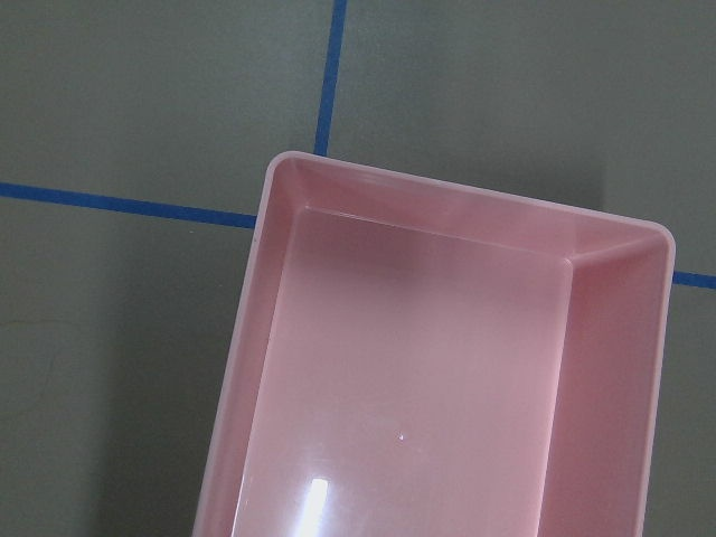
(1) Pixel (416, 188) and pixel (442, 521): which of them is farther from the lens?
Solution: Pixel (442, 521).
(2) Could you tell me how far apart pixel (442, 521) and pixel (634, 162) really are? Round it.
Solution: ~0.32 m.
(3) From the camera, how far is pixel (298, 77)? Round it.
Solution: ~0.40 m.
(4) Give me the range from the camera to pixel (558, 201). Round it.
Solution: ~0.41 m.
